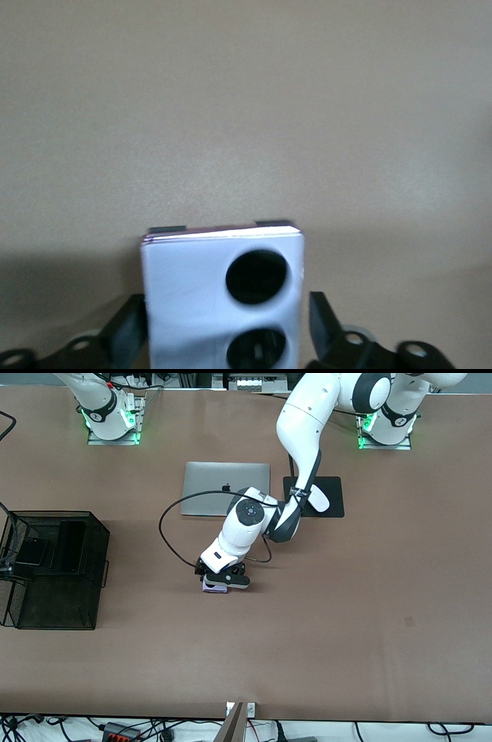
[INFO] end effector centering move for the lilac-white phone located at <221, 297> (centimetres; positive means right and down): -0.2, -1.6
